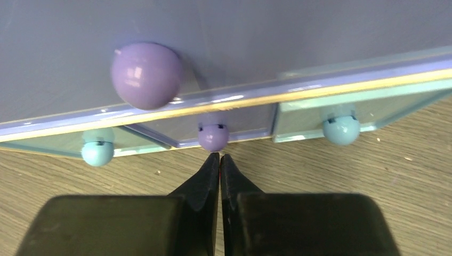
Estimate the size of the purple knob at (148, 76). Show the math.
Actual span ≈ 1.9 cm
Edges: (111, 76), (182, 76)
Span in the image = 182 - 111 = 71 px
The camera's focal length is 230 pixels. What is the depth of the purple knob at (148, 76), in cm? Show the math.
Depth = focal length · actual span / span in the image = 230 · 1.9 / 71 = 6.2 cm
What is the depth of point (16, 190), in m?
0.197
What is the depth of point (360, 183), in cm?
15.6
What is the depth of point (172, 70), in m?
0.061
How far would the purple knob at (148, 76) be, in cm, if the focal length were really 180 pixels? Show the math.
Depth = focal length · actual span / span in the image = 180 · 1.9 / 71 = 4.8 cm
